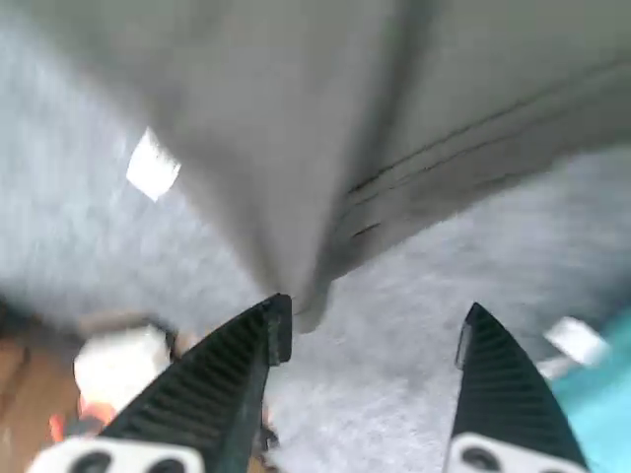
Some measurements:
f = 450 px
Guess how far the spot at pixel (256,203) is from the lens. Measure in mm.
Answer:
Roughly 180 mm
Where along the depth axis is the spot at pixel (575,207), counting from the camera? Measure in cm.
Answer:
Roughly 15.8 cm
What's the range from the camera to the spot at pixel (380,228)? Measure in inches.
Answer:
Roughly 7.0 in
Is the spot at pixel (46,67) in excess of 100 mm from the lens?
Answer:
Yes
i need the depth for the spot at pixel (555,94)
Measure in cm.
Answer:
Roughly 13.5 cm
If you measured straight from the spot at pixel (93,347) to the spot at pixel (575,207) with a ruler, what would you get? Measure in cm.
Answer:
Roughly 24.8 cm
